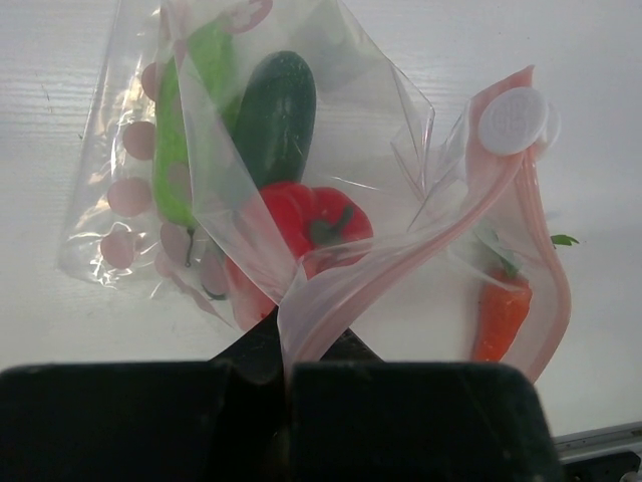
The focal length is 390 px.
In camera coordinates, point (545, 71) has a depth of 0.32m.
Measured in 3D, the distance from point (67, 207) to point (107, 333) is 0.10m.
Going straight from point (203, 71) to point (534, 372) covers 0.40m.
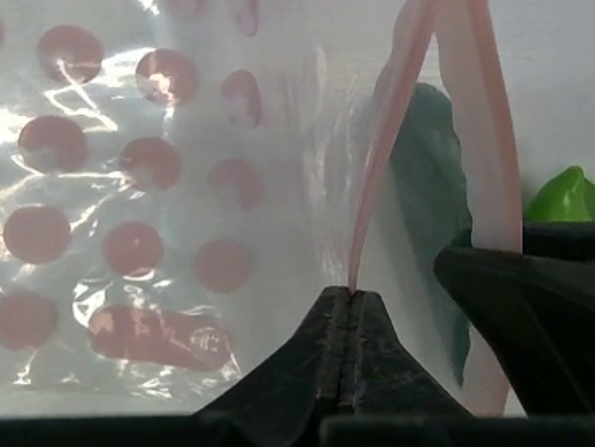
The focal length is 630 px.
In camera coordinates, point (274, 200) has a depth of 0.32m.
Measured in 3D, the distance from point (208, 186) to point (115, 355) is 0.09m.
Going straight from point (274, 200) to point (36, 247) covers 0.11m.
